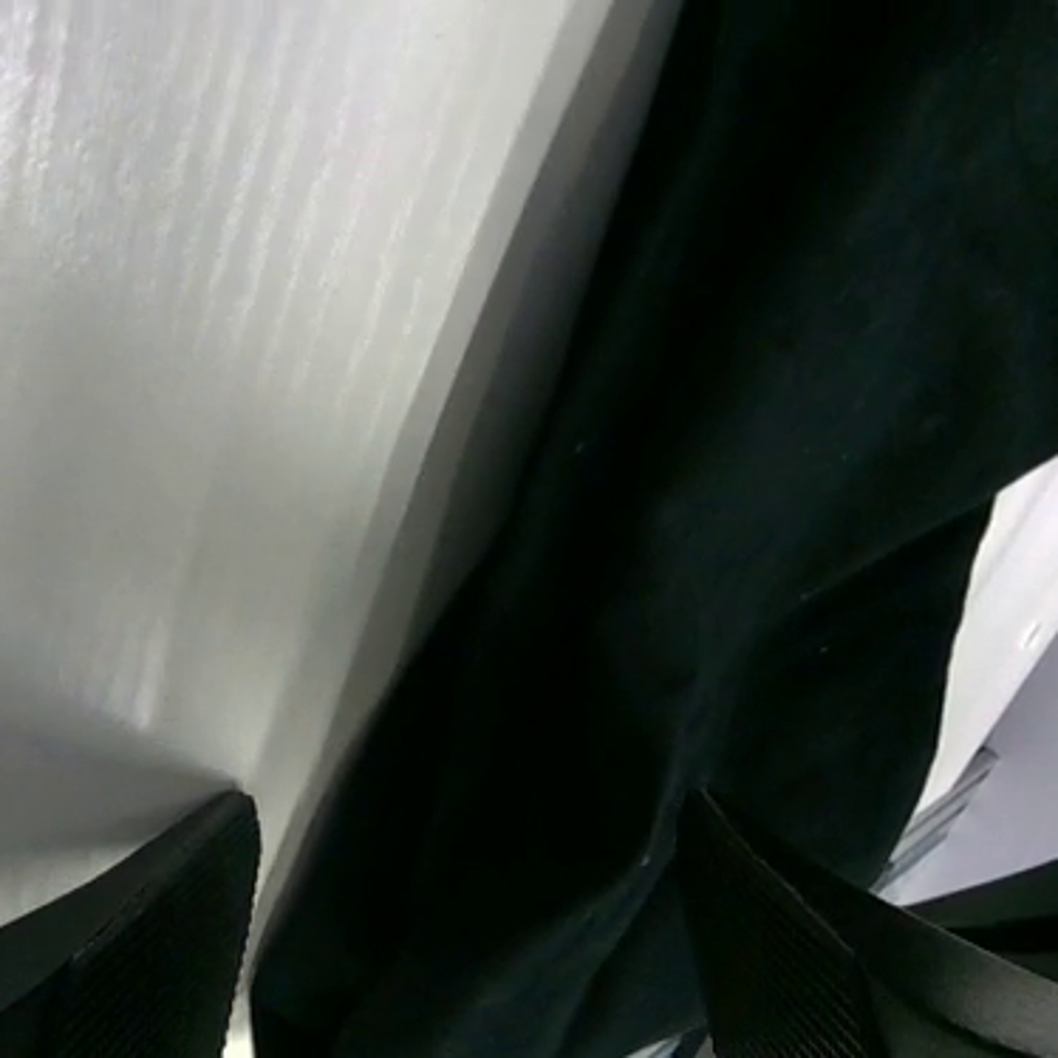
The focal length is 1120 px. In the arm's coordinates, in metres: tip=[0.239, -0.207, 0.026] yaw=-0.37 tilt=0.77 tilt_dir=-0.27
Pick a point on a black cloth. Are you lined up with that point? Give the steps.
Black cloth: pixel (917, 239)
Where the gripper would land if lowered vertically: (359, 738)
Gap right in the picture: about 0.078 m
Gap up in the picture: about 0.058 m
Picture right, in the arm's axes = (cos(yaw), sin(yaw)) = (cos(-0.37), sin(-0.37)) = (0.932, -0.362)
Picture up, in the arm's axes = (-sin(yaw), cos(yaw)) = (0.362, 0.932)
Move = gap right * picture right + gap up * picture up = 0.078 * (0.932, -0.362) + 0.058 * (0.362, 0.932) = (0.094, 0.026) m
Target = tip + move = (0.239, -0.207) + (0.094, 0.026) = (0.333, -0.181) m
Length of the move = sqrt(0.094^2 + 0.026^2) = 0.098 m
Lined up (within 0.02 m)? 0.098 >= 0.02, so no
